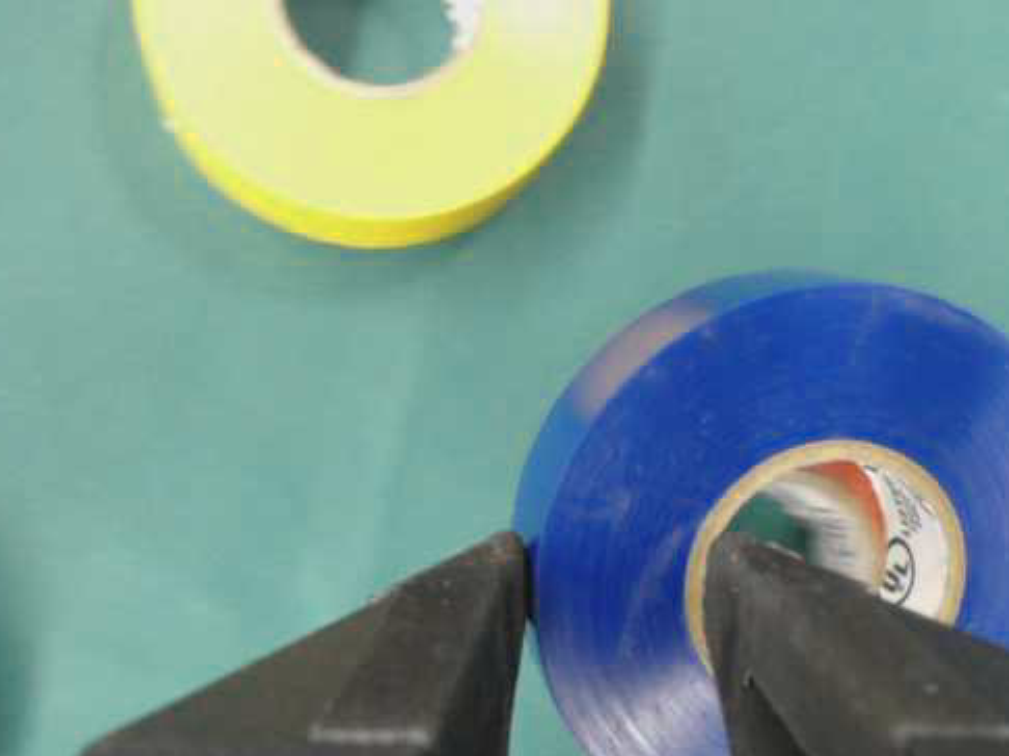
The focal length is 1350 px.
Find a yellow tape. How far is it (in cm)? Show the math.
Position in the image: (343, 160)
Opposite edges: (167, 123), (574, 123)
Size in the image = 574 − 167 = 407 px
Actual size ≈ 6.4 cm
Depth = focal length × actual size / size in the image = 1350 × 6.4 / 407 = 21.2 cm
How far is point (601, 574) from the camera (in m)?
0.15
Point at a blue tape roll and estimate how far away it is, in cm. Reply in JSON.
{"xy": [754, 368], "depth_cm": 15.3}
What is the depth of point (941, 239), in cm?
25.0
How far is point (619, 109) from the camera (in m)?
0.24
